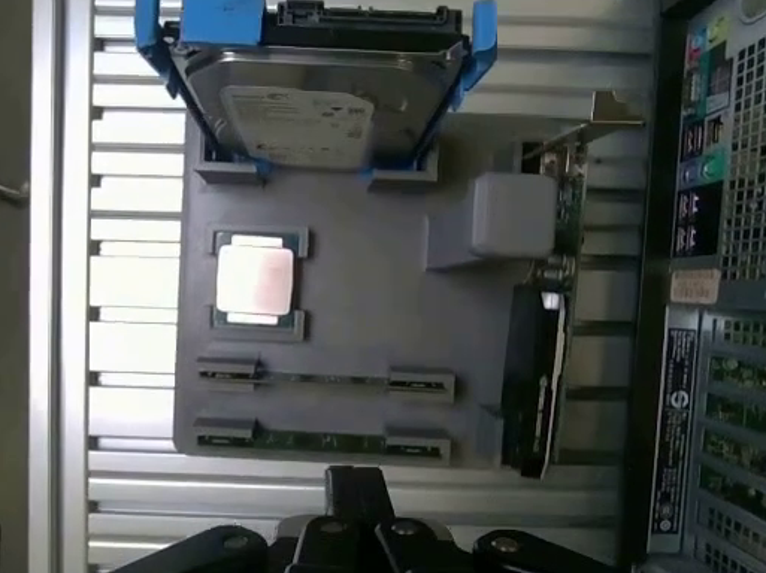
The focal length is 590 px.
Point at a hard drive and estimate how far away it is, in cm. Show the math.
Position in the image: (303, 84)
Edges: (155, 69), (470, 89)
Size in pixels = sqrt((470 - 155)^2 + (89 - 69)^2) = 316 px
Actual size: about 11.3 cm
Distance from the camera = focal length * actual size / size in pixels = 590 * 11.3 / 316 = 21.1 cm
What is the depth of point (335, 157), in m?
0.31
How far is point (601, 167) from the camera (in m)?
0.34
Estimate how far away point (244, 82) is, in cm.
21.5
